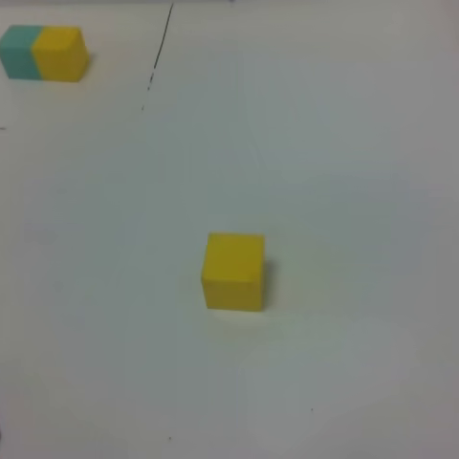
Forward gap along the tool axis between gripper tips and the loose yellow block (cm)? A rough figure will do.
25
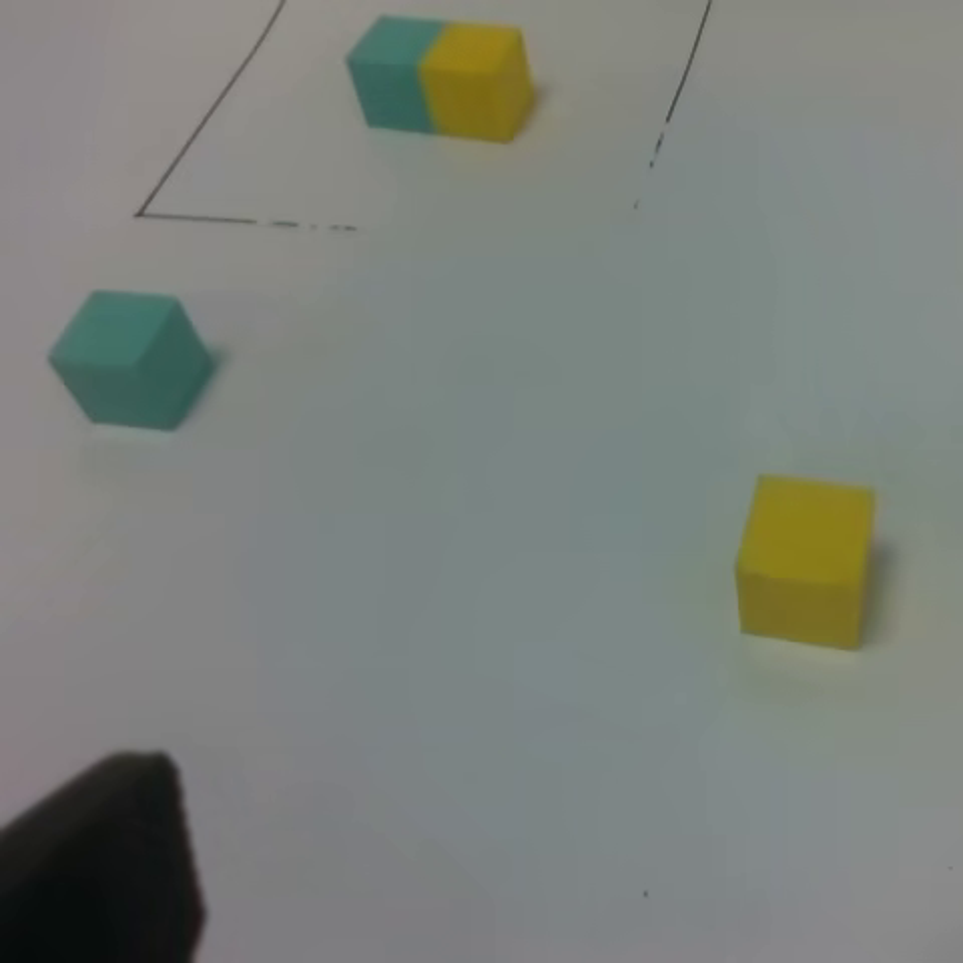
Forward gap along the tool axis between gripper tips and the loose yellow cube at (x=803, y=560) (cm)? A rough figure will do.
24
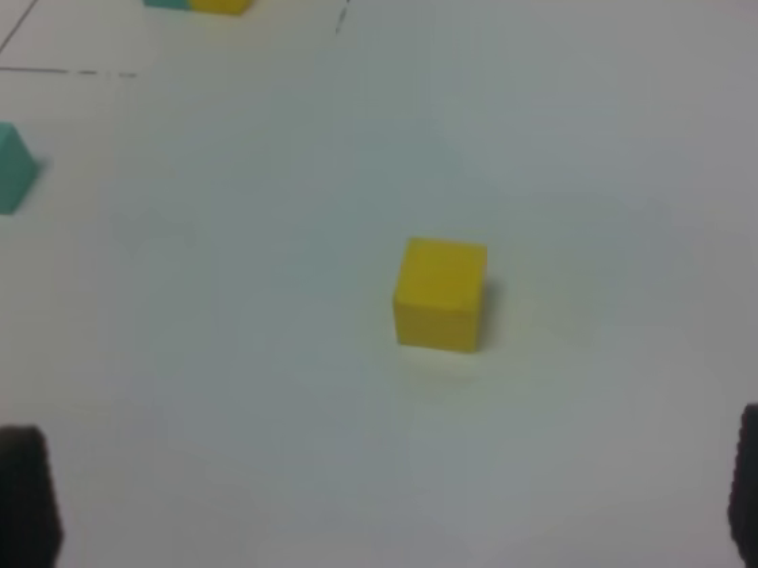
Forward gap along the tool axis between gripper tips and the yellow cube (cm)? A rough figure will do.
25
